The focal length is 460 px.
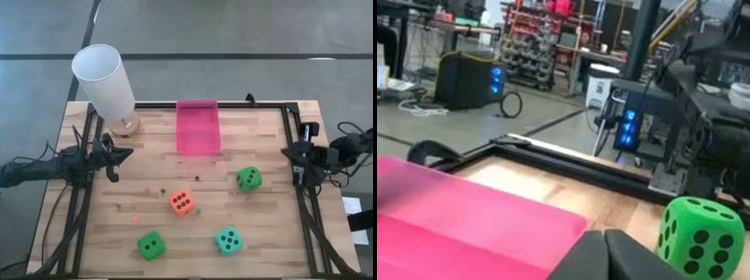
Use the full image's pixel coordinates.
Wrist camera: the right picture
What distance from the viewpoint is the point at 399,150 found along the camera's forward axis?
3.284 m

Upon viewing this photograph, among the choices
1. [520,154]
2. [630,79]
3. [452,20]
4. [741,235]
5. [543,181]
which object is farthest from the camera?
[452,20]

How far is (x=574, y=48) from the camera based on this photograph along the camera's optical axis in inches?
199.16

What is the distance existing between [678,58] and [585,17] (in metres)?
4.272

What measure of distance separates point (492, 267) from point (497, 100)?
4446 millimetres

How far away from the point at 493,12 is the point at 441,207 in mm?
4901

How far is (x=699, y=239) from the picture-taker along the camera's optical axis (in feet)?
1.629

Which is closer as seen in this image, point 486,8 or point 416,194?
point 416,194

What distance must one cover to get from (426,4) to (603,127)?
3.587 metres

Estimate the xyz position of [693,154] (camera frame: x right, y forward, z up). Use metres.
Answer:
(0.201, 0.715, -0.024)

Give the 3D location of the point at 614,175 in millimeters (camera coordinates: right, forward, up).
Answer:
(91, 810, -64)

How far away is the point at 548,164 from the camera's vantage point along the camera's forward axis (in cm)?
80.3

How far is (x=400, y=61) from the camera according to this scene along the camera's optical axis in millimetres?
4561

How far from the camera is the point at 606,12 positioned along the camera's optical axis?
493.0 cm

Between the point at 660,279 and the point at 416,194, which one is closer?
the point at 660,279

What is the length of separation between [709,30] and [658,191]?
27.7 cm

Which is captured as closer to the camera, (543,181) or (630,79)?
(543,181)

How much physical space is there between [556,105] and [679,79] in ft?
13.639

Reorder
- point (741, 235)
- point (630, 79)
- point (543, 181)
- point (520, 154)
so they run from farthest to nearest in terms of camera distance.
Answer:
point (630, 79), point (520, 154), point (543, 181), point (741, 235)

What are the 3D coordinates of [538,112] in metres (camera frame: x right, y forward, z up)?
(-0.259, 4.826, 0.283)

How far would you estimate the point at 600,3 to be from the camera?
16.061 ft

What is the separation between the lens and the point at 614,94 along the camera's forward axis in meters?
1.197

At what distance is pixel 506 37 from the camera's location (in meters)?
5.095
